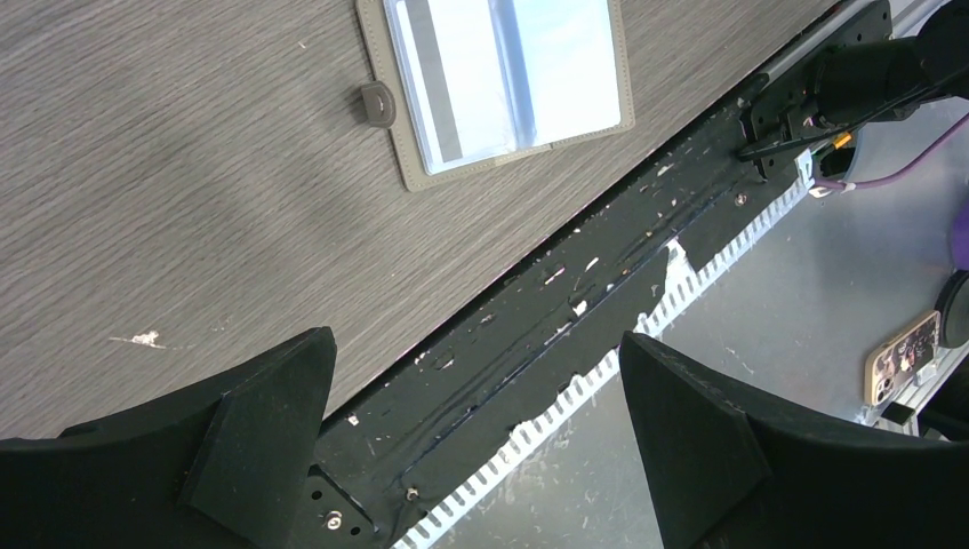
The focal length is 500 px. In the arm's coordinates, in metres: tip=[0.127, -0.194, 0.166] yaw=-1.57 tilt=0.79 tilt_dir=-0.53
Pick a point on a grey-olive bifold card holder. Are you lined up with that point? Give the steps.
Grey-olive bifold card holder: at (499, 88)
Spot straight below the gripper: (354, 257)
Gap right in the picture: about 0.084 m
Gap up in the picture: about 0.096 m
Picture right, in the arm's axes = (cos(yaw), sin(yaw)) = (cos(-1.57), sin(-1.57)) = (0.001, -1.000)
Picture up, in the arm's axes = (-sin(yaw), cos(yaw)) = (1.000, 0.001)
Move = gap right * picture right + gap up * picture up = 0.084 * (0.001, -1.000) + 0.096 * (1.000, 0.001) = (0.096, -0.084) m
Goal = tip + move = (0.127, -0.194) + (0.096, -0.084) = (0.223, -0.278) m
Distance to move = sqrt(0.096^2 + (-0.084)^2) = 0.128 m
Lined up (within 0.02 m)? 0.128 >= 0.02, so no
